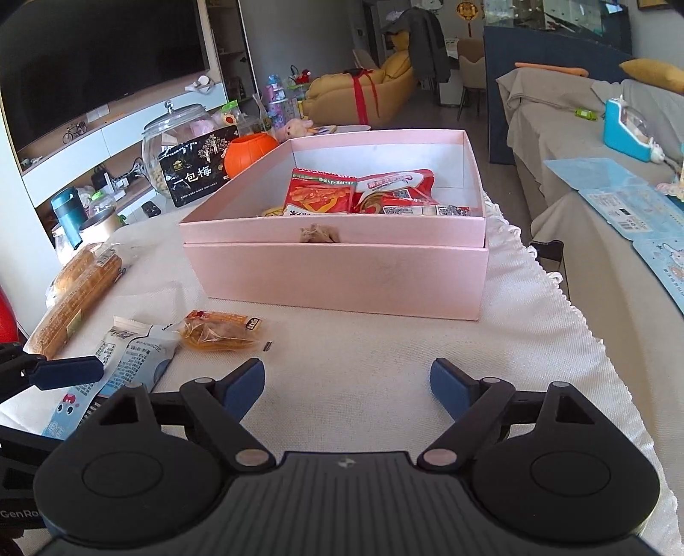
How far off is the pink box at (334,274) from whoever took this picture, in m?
0.180
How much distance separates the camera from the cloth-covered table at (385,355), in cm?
16.8
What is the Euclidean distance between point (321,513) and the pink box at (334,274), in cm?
14.6
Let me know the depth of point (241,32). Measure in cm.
200.0
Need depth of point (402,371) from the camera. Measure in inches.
6.2
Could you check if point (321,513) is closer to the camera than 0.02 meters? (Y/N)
N
